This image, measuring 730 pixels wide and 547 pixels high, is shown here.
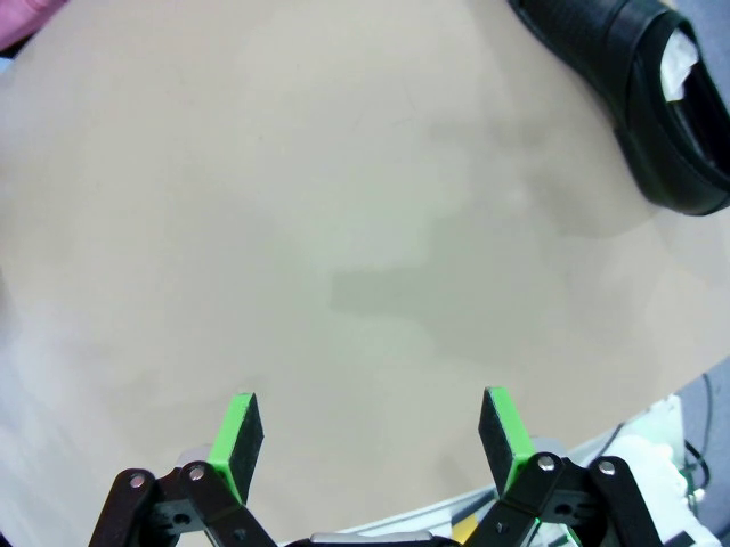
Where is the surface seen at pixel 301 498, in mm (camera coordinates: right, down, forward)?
(-58, 200, 344)

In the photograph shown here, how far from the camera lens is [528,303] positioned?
0.29 m

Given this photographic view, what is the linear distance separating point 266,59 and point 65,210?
0.753ft

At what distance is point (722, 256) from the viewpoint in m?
0.27

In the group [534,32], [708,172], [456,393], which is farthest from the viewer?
[456,393]

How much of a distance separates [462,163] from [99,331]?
34.4 cm

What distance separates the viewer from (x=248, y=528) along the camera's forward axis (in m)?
0.07

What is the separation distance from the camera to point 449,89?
26.6 centimetres

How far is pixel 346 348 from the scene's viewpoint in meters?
0.31

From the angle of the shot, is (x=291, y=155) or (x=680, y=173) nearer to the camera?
(x=680, y=173)

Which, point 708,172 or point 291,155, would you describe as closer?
point 708,172

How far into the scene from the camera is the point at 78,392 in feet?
1.14

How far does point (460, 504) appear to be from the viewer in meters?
0.48

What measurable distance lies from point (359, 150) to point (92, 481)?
466 mm

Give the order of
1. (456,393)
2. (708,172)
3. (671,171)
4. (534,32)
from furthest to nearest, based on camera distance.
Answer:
(456,393)
(534,32)
(671,171)
(708,172)

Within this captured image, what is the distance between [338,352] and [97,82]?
318 mm

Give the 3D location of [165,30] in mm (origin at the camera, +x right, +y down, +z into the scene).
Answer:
(-165, -208, 271)

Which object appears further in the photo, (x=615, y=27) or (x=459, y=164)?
(x=459, y=164)

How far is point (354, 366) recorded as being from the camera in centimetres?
31.2

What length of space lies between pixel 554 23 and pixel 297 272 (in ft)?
0.85

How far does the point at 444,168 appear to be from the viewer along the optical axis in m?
0.28

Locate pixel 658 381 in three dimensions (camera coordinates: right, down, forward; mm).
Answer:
(258, 87, 293)

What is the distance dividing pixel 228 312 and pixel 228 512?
0.817 ft
